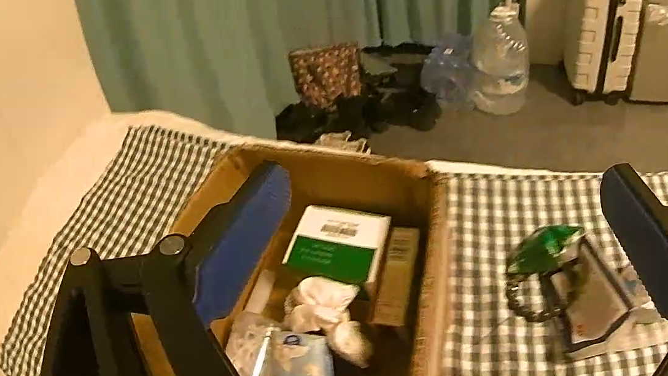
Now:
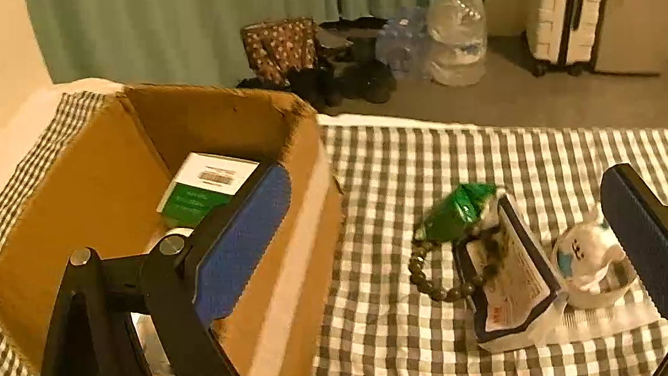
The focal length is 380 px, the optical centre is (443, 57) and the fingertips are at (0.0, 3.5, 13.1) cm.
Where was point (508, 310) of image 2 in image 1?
[589, 326]
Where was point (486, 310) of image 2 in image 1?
[571, 327]
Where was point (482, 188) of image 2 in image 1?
[565, 229]
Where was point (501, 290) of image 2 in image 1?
[582, 310]
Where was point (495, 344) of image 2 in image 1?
[579, 353]
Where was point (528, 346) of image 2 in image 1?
[601, 353]
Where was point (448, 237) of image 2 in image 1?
[538, 270]
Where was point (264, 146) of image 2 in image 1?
[390, 203]
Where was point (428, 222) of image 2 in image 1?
[520, 257]
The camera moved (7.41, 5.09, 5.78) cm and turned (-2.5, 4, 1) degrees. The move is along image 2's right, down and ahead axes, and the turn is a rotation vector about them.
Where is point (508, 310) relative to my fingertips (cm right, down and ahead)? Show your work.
Match in image 1: (589, 326)
Lens distortion: too large to triangulate
Estimated depth ≈ 23.4 cm
Right of the camera ≈ 4.8 cm
Down from the camera ≈ 18.8 cm
Offset = (right, down, depth) − fingertips = (4.8, 18.8, 23.4) − (0.0, 3.5, 13.1) = (4.8, 15.3, 10.3) cm
Would closing now pinch that exact spot? no
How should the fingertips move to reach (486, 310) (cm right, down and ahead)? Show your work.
Match in image 1: (571, 327)
Lens distortion: too large to triangulate
Estimated depth ≈ 24.5 cm
Right of the camera ≈ 3.4 cm
Down from the camera ≈ 19.5 cm
Offset = (right, down, depth) − fingertips = (3.4, 19.5, 24.5) − (0.0, 3.5, 13.1) = (3.4, 16.0, 11.4) cm
Would closing now pinch that exact spot? no
